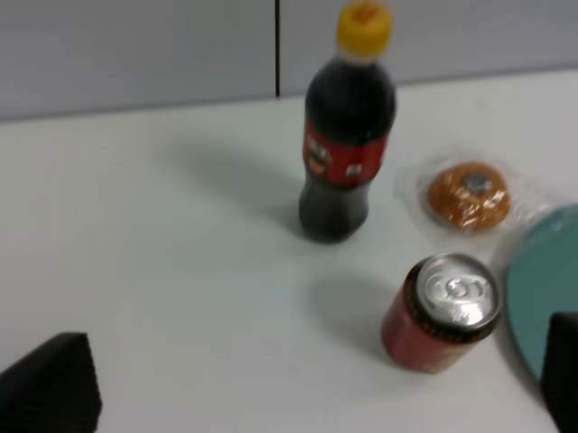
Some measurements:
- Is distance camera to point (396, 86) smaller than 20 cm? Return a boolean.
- false
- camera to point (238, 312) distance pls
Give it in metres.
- Estimated at 0.445 m.
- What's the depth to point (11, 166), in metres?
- 0.505 m or so.
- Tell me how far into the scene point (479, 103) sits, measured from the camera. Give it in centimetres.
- Approximately 57.5 cm.
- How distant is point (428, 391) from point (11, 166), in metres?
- It's about 0.412 m.
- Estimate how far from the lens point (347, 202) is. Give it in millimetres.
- The camera is 420 mm from point (347, 202).
